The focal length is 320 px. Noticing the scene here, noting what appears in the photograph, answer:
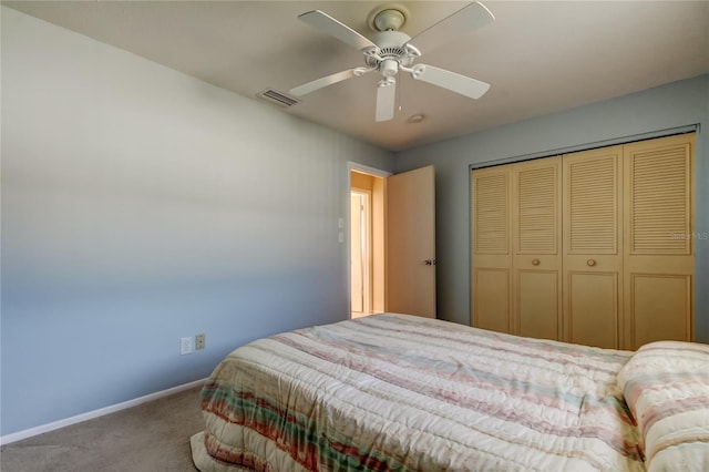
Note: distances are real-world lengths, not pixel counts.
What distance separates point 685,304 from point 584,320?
25.1 inches

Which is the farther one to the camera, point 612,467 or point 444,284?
point 444,284

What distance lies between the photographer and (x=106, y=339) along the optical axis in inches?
76.9

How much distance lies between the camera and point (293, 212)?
2.95 metres

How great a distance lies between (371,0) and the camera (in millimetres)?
1556

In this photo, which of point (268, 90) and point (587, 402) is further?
point (268, 90)

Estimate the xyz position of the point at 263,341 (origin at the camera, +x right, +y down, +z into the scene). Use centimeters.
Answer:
(-44, 51, 155)

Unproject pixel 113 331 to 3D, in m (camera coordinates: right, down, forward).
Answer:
(-1.47, 0.58, 1.98)

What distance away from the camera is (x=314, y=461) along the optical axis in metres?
1.01

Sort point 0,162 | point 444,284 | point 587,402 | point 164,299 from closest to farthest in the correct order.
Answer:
point 587,402 → point 0,162 → point 164,299 → point 444,284

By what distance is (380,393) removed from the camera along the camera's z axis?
3.40 feet

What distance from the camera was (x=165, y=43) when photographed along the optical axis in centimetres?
194

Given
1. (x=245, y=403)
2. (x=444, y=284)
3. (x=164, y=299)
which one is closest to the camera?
(x=245, y=403)

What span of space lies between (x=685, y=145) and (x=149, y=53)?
3742 mm

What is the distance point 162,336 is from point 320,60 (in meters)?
2.10

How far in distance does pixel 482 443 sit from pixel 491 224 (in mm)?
2791

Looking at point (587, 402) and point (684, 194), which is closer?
point (587, 402)

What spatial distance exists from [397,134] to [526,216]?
153 cm

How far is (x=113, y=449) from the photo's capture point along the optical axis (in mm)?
1615

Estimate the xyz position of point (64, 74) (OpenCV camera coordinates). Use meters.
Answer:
(-1.64, -0.91, 1.83)

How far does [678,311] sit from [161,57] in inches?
157

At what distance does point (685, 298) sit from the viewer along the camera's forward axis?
7.63ft

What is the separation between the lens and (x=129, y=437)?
1.72 metres
